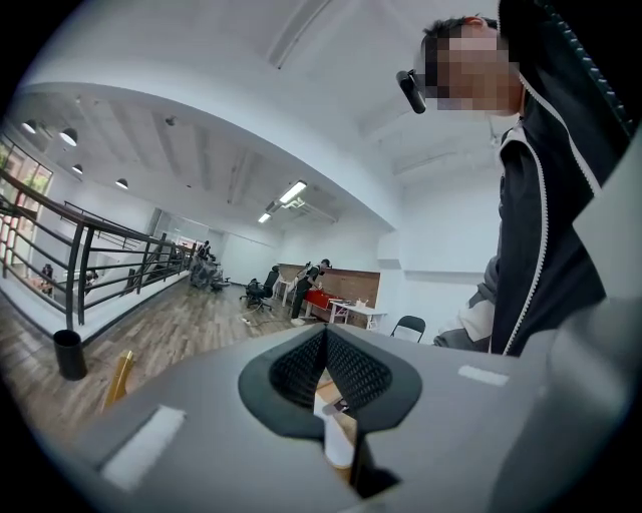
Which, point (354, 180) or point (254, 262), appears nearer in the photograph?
point (354, 180)

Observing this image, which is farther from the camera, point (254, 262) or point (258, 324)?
point (254, 262)

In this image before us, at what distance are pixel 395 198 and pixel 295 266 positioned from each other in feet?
12.68

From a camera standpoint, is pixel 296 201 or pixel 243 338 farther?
pixel 296 201

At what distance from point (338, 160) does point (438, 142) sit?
167.7 centimetres

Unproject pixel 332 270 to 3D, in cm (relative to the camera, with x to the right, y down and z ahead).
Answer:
(25.4, 47.6, 384.9)

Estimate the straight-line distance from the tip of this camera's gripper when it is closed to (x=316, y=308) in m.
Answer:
4.11

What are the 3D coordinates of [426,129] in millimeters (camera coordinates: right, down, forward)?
(1492, -1753, 1543)

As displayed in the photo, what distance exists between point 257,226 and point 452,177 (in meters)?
6.01

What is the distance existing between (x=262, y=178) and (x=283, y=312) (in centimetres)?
366.6

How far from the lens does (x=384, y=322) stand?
225.6 cm

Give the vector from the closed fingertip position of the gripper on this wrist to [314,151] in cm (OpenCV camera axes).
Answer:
(-9.6, -112.4, 133.0)

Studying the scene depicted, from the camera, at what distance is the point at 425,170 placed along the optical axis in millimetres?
2133

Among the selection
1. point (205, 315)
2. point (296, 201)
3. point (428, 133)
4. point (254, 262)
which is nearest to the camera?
point (428, 133)

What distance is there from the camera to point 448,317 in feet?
5.40

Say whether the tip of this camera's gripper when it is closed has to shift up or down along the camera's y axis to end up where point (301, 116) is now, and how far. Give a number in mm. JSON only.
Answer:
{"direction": "up", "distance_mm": 1587}

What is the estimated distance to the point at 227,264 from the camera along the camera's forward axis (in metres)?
5.02

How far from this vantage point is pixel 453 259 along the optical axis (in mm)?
1720

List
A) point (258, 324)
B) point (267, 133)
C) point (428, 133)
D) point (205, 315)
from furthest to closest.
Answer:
point (258, 324)
point (205, 315)
point (428, 133)
point (267, 133)

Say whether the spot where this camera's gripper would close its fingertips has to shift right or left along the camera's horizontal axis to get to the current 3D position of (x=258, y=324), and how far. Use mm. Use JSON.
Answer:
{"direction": "left", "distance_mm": 1197}

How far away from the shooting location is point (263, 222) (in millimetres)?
5615

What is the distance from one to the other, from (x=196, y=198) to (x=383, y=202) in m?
6.40

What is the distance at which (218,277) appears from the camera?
4039mm

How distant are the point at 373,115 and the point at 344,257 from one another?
2.86 metres

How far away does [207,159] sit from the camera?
3.15 meters

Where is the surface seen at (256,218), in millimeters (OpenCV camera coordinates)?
(-2637, -1303, 5635)

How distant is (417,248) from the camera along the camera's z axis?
2.17m
